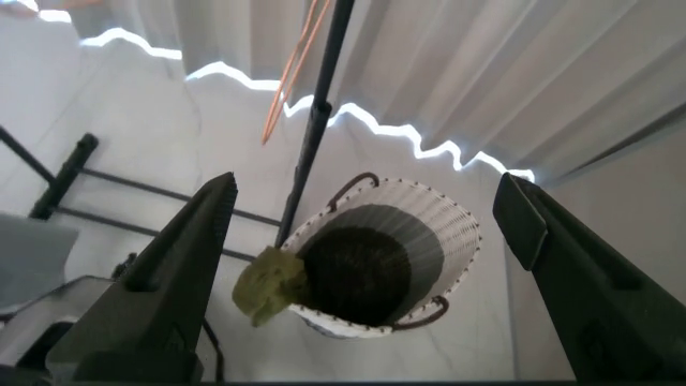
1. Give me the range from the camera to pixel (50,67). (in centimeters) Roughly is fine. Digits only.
123
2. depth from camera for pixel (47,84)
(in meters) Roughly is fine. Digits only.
1.21
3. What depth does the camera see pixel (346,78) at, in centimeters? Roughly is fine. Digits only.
125
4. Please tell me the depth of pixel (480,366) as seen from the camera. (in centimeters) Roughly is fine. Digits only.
116
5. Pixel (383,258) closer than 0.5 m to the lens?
no
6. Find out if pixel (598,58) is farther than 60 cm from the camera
yes
